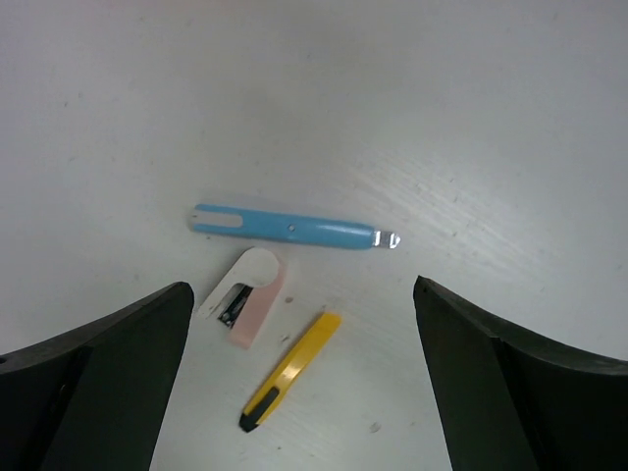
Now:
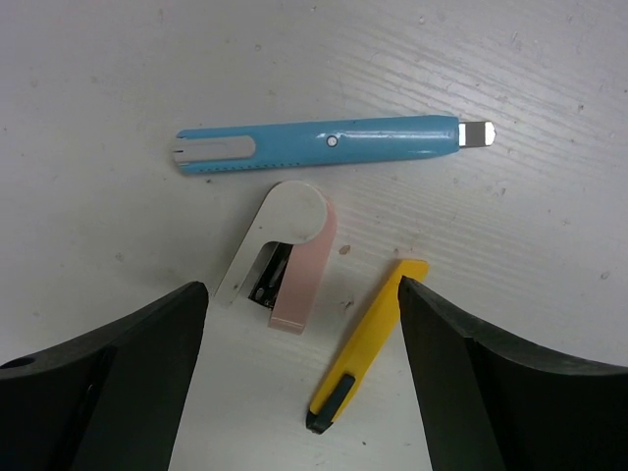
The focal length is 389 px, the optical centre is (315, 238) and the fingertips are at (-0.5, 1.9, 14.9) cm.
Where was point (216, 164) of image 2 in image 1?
[215, 228]
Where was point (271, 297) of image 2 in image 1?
[232, 320]
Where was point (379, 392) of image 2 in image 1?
[295, 409]
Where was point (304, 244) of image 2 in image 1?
[260, 289]
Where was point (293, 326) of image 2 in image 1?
[243, 344]
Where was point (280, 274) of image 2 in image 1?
[241, 306]
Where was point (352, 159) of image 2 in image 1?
[303, 240]
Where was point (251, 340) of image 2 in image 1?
[214, 350]
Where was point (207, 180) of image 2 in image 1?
[207, 237]
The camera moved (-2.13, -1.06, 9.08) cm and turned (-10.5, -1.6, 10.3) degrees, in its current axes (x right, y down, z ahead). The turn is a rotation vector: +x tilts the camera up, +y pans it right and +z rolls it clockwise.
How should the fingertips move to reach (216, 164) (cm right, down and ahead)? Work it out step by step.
Match in image 1: (215, 228)
Lens distortion: small
Corrected for the turn = (215, 228) rotated by (10.5, 1.6, -10.3) degrees = (218, 174)
Shift in y = 174 − 164 = 10 px
Pixels from centre = 174 − 238 = -64 px
Depth = (focal length × move down − pixels from centre × move ahead) ÷ shift = (389 × (-1.06) − (-64) × 9.08) ÷ 10 = (-412.34 − (-581.12)) ÷ 10 = 168.78 ÷ 10 = 16.9 cm
Right of the camera = (x − centre x) × depth ÷ focal length = (216 − 315) × 16.9 ÷ 389 = -4.3 cm
Down from the camera = (y − centre y) × depth ÷ focal length = (164 − 238) × 16.9 ÷ 389 = -3.2 cm
From the fingertips = (right, down, depth) − fingertips = (-4.3, -3.2, 16.9) − (-0.5, 1.9, 14.9) = (-3.8, -5.1, 2.0) cm
Between the fingers? no
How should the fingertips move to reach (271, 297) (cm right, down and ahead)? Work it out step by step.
Match in image 1: (232, 320)
Lens distortion: small
Corrected for the turn = (232, 320) rotated by (10.5, 1.6, -10.3) degrees = (254, 260)
Shift in y = 260 − 297 = -37 px
Pixels from centre = 260 − 238 = 22 px
Depth = (focal length × move down − pixels from centre × move ahead) ÷ shift = (389 × (-1.06) − 22 × 9.08) ÷ (-37) = (-412.34 − 199.76) ÷ (-37) = -612.1 ÷ (-37) = 16.5 cm
Right of the camera = (x − centre x) × depth ÷ focal length = (271 − 315) × 16.5 ÷ 389 = -1.9 cm
Down from the camera = (y − centre y) × depth ÷ focal length = (297 − 238) × 16.5 ÷ 389 = 2.5 cm
From the fingertips = (right, down, depth) − fingertips = (-1.9, 2.5, 16.5) − (-0.5, 1.9, 14.9) = (-1.4, 0.6, 1.6) cm
Between the fingers? maybe
